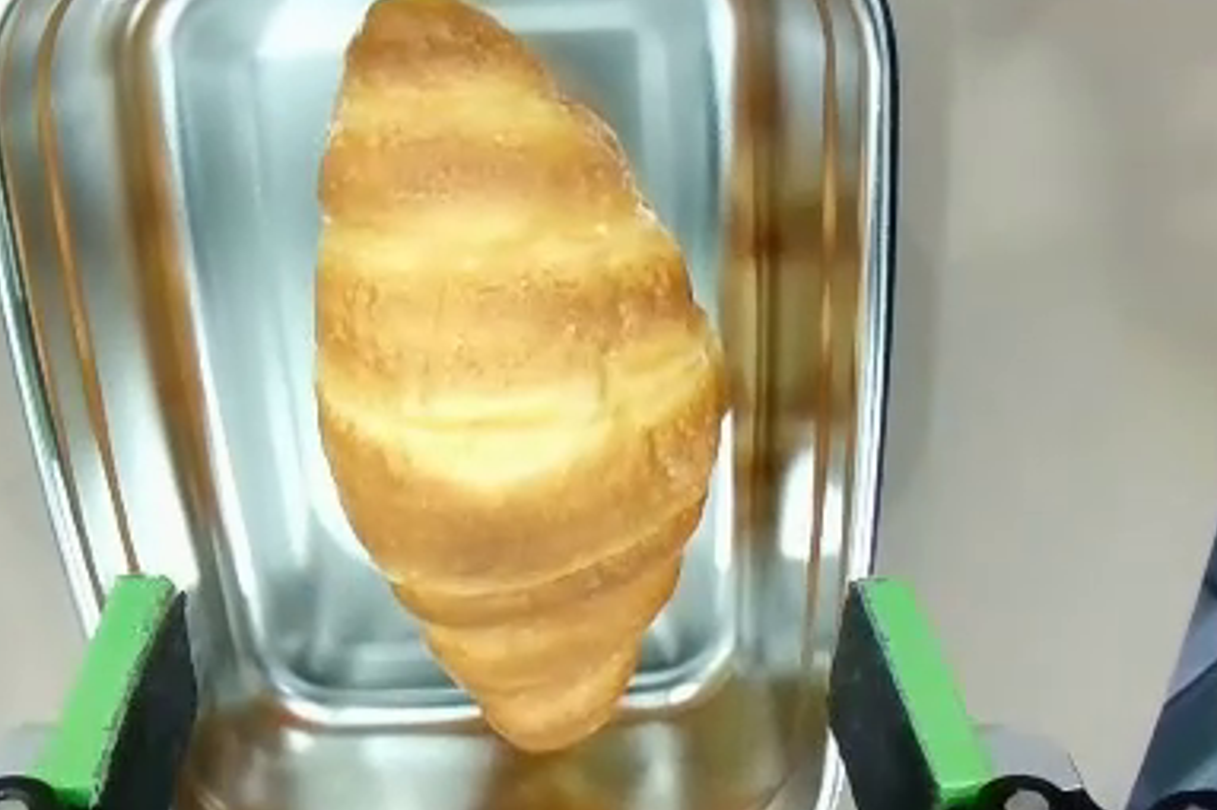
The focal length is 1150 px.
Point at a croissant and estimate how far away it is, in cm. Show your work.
Location: (516, 357)
Endpoints: (313, 366), (722, 379)
Size in the image = sqrt((722 - 313)^2 + (379 - 366)^2) = 409 px
Actual size: about 6.6 cm
Distance from the camera = focal length * actual size / size in the image = 1150 * 6.6 / 409 = 18.6 cm
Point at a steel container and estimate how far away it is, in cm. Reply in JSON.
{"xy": [792, 7], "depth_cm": 16.7}
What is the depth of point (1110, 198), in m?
0.209
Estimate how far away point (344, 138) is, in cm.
17.5
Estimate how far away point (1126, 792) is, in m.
0.266
